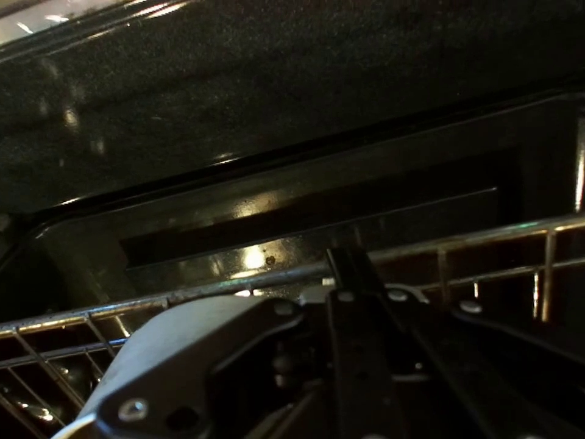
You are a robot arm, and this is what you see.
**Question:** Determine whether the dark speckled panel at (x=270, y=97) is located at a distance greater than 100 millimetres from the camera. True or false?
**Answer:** True.

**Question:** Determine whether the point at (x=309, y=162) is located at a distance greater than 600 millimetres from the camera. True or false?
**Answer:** False.

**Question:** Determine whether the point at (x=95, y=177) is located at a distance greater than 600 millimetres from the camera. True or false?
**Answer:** False.

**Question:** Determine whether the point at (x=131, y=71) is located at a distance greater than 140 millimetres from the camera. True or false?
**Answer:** True.

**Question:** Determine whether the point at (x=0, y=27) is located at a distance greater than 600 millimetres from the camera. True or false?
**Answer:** False.

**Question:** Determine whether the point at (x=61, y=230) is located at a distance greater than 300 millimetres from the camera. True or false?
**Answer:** True.

